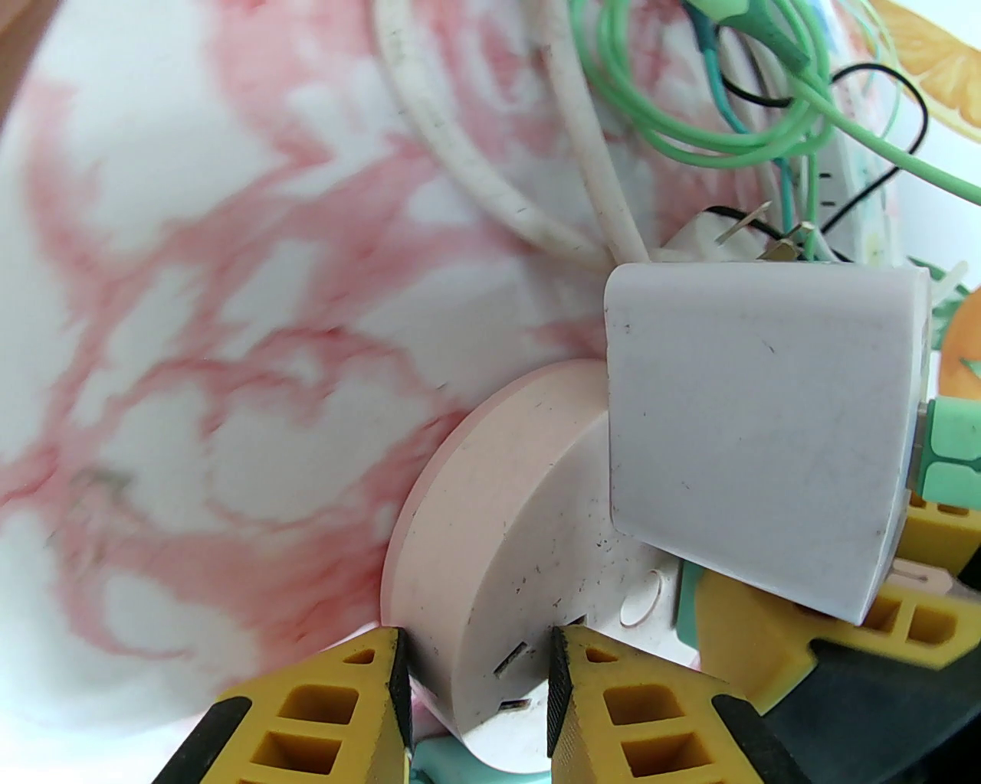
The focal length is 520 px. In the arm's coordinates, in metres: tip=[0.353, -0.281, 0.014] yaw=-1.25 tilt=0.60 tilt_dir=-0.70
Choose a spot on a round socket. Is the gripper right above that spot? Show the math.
Round socket: at (474, 566)
Spot straight below the gripper: (447, 632)
Offset right in the image ≈ 0.001 m
Offset up in the image ≈ 0.020 m
Image right, in the arm's axes = (cos(yaw), sin(yaw)) = (cos(-1.25), sin(-1.25)) = (0.315, -0.949)
Image up, in the arm's axes = (-sin(yaw), cos(yaw)) = (0.949, 0.315)
Move = offset right · image right + offset up · image up = 0.001 · (0.315, -0.949) + 0.020 · (0.949, 0.315) = (0.019, 0.005) m
New position = tip + move = (0.353, -0.281) + (0.019, 0.005) = (0.372, -0.276) m
Distance to move = √(0.019² + 0.005²) = 0.01965 m
Lined up (within 0.02 m)? 0.01965 < 0.02, so yes
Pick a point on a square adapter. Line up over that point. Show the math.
Square adapter: at (758, 429)
Spot straight below the gripper: (447, 632)
Offset right in the image ≈ 0.024 m
Offset up in the image ≈ 0.046 m
Image right, in the arm's axes = (cos(yaw), sin(yaw)) = (cos(-1.25), sin(-1.25)) = (0.315, -0.949)
Image up, in the arm's axes = (-sin(yaw), cos(yaw)) = (0.949, 0.315)
Move = offset right · image right + offset up · image up = 0.024 · (0.315, -0.949) + 0.046 · (0.949, 0.315) = (0.051, -0.008) m
New position = tip + move = (0.353, -0.281) + (0.051, -0.008) = (0.404, -0.289) m
Distance to move = √(0.051² + (-0.008)²) = 0.052 m
Lined up already (within 0.02 m)? 0.052 ≥ 0.02, so no
